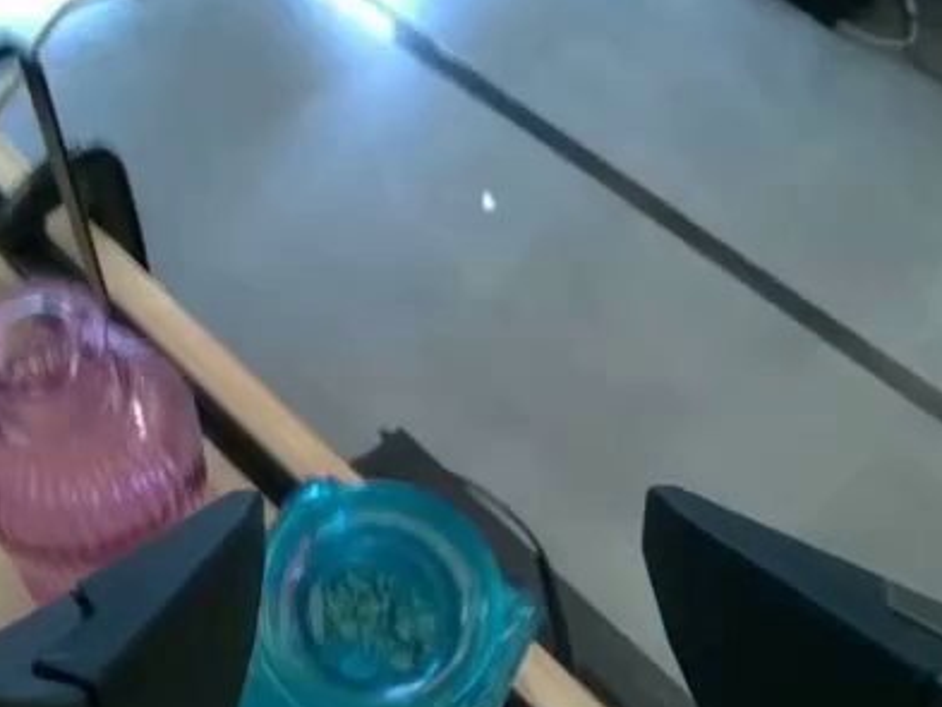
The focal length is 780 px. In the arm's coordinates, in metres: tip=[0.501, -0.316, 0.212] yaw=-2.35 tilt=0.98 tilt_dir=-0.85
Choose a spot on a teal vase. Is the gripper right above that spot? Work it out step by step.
Teal vase: at (375, 614)
Spot straight below the gripper: (428, 616)
Gap right in the picture ≈ -0.010 m
Gap up in the picture ≈ 0.000 m
Picture right, in the arm's axes = (cos(yaw), sin(yaw)) = (cos(-2.35), sin(-2.35)) = (-0.703, -0.711)
Picture up, in the arm's axes = (-sin(yaw), cos(yaw)) = (0.711, -0.703)
Move = gap right × picture right + gap up × picture up = -0.010 × (-0.703, -0.711) + 0.000 × (0.711, -0.703) = (0.007, 0.007) m
New position = tip + move = (0.501, -0.316) + (0.007, 0.007) = (0.508, -0.309) m
Length of the move = √(0.007² + 0.007²) = 0.010 m
Lined up (within 0.02 m)? 0.010 < 0.02, so yes
